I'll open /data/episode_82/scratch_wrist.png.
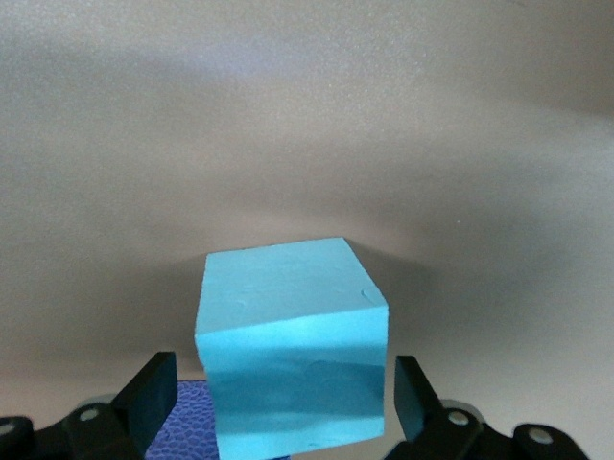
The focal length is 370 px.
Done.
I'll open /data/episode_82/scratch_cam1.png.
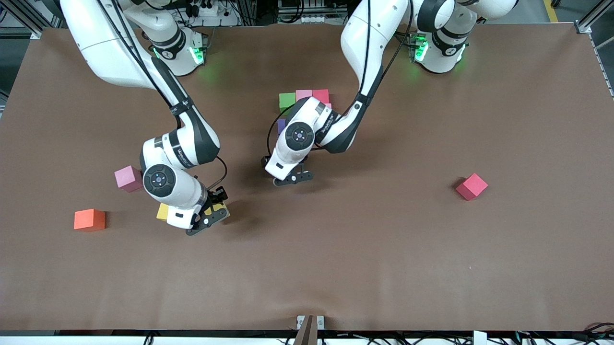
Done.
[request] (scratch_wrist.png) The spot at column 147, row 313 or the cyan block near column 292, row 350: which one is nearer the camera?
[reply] cyan block near column 292, row 350
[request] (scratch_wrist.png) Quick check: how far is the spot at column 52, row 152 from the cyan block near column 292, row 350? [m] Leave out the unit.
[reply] 0.113
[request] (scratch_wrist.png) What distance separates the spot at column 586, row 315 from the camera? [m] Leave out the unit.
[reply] 0.210
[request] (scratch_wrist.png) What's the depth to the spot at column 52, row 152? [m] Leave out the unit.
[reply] 0.136
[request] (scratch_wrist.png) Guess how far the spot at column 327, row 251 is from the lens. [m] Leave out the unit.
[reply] 0.155
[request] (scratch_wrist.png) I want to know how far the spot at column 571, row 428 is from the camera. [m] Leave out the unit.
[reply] 0.246
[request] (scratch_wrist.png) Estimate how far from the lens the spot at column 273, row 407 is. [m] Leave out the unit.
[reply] 0.124
